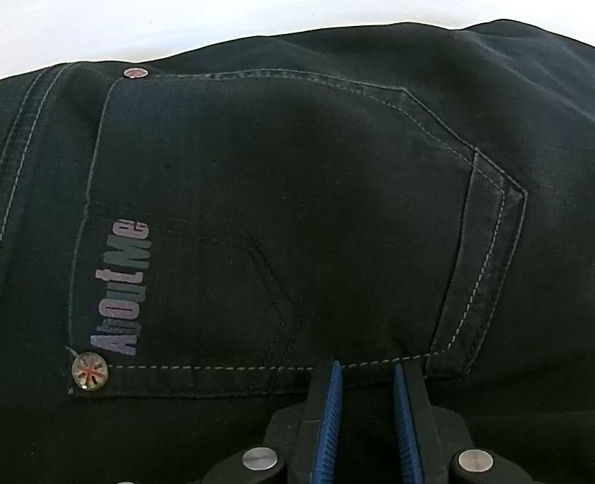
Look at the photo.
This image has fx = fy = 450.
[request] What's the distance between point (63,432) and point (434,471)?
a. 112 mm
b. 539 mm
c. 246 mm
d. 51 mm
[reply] a
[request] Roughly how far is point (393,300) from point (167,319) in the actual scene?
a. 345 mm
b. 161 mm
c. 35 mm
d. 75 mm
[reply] d
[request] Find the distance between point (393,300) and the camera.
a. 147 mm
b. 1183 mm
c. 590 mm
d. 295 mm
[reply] a
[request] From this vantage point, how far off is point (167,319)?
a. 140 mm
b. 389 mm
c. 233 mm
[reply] a
